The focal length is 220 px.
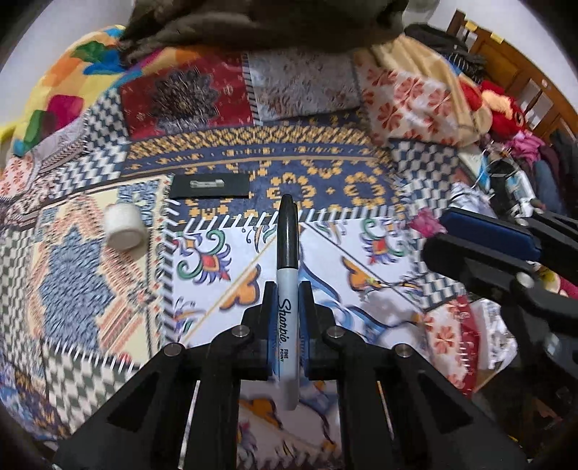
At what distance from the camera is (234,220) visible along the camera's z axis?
17.6 cm

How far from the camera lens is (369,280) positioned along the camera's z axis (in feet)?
0.55

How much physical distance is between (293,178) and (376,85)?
0.678ft

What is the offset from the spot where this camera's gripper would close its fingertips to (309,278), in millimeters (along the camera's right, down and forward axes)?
(15, -1, 34)

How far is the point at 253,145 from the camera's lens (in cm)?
21.1

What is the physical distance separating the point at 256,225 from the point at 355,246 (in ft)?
0.27

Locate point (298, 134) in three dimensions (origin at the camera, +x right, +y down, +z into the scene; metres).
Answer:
(0.010, -0.106, 0.224)

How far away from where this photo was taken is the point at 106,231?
125 millimetres

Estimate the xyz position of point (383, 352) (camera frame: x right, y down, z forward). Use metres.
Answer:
(0.034, 0.044, 0.067)

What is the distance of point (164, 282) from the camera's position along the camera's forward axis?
0.15 m

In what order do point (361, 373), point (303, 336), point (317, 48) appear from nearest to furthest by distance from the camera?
point (361, 373)
point (303, 336)
point (317, 48)

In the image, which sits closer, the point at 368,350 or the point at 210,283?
the point at 368,350

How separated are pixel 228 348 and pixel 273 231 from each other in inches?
4.54

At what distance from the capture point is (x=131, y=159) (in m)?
0.19

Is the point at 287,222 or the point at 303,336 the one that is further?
the point at 287,222

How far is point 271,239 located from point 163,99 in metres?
0.27

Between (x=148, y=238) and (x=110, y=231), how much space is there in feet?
0.13

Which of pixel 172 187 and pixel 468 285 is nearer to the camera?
pixel 468 285

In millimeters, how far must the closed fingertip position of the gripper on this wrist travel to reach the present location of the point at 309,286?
21

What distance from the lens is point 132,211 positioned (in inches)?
5.48

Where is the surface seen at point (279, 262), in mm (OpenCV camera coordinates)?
(-6, 17, 127)

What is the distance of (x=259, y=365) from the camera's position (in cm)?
6.6

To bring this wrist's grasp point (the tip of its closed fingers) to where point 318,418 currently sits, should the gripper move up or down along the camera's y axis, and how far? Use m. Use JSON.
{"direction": "down", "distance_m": 0.103}

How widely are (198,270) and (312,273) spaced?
0.286ft

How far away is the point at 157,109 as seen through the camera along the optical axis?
252 millimetres

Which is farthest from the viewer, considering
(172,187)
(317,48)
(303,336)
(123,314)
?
(317,48)

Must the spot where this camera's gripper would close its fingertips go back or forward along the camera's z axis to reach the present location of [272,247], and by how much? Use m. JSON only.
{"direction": "forward", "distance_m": 0.040}
